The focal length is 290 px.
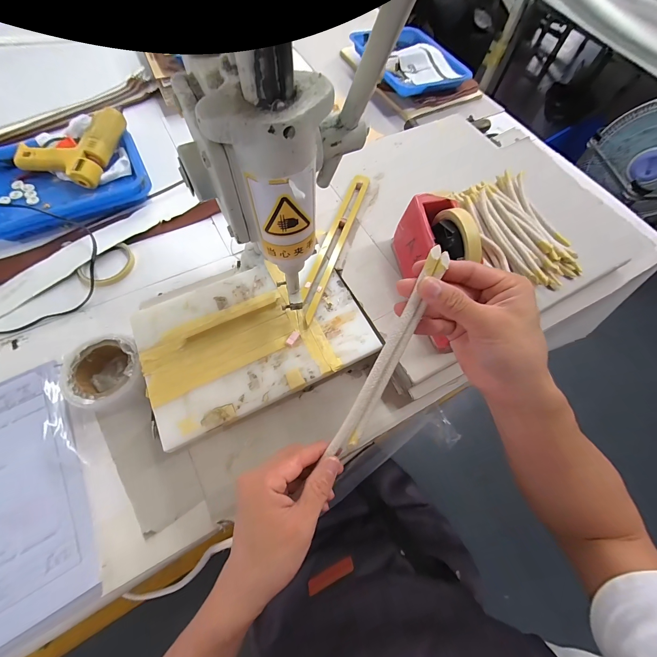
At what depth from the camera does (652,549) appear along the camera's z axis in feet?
0.89

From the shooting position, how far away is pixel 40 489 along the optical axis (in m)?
0.36

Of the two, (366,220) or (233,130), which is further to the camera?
(366,220)

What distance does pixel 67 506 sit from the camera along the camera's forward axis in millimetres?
359

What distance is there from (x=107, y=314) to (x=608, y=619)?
2.188ft

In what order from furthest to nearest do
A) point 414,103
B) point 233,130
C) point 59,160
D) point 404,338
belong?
point 414,103 → point 59,160 → point 404,338 → point 233,130

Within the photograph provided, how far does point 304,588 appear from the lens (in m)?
0.41

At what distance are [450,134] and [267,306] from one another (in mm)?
522

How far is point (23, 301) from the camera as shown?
0.47 metres

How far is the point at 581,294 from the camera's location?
1.580 feet

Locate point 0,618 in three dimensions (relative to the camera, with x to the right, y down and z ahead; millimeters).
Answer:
(-351, 311, 314)

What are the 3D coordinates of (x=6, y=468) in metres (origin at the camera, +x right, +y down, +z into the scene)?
(-0.407, 0.176, 0.371)

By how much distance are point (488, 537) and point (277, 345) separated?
0.46m

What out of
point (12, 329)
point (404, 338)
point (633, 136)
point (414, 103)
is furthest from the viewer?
point (633, 136)

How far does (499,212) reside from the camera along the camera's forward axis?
1.539 feet

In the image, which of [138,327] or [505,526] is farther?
[505,526]

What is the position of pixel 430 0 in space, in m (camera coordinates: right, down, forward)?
(0.522, -1.680, 1.505)

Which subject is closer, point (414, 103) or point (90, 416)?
point (90, 416)

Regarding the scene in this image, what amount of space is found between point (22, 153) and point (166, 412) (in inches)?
22.67

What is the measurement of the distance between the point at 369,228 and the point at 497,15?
1.81 m

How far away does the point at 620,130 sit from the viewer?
107.0cm

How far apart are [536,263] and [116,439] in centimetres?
64.2

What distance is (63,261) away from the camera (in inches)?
19.38
